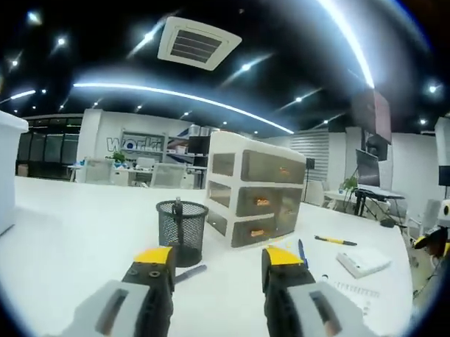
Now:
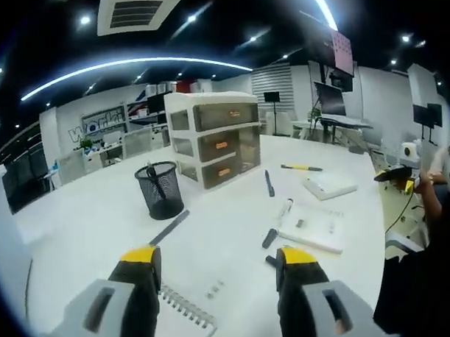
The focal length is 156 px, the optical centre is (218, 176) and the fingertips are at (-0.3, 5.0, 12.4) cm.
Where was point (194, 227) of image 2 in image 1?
[211, 285]
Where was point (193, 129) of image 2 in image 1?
[237, 176]
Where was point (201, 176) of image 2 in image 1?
[231, 232]
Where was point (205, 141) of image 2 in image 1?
[246, 193]
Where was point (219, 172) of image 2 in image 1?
[252, 232]
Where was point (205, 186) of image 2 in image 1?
[233, 244]
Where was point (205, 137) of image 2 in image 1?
[248, 189]
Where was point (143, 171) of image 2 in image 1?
[169, 205]
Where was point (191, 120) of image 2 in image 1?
[237, 165]
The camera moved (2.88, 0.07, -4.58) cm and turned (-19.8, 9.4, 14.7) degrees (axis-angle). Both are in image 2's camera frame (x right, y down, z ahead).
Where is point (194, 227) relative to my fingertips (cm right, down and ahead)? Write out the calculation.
In image 1: (211, 285)
Lens distortion: too large to triangulate
Depth ≈ 26.6 cm
Right of the camera ≈ -4.3 cm
Down from the camera ≈ 9.0 cm
From the fingertips = (right, down, depth) − fingertips = (-4.3, 9.0, 26.6) − (-0.3, 5.0, 12.4) = (-4.0, 4.0, 14.2) cm
Would the fingertips close on that exact spot? no
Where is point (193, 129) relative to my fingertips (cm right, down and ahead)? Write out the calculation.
In image 1: (237, 176)
Lens distortion: too large to triangulate
Depth ≈ 31.9 cm
Right of the camera ≈ -5.5 cm
Down from the camera ≈ -10.2 cm
From the fingertips = (right, down, depth) − fingertips = (-5.5, -10.2, 31.9) − (-0.3, 5.0, 12.4) = (-5.2, -15.2, 19.5) cm
Would the fingertips close on that exact spot? no
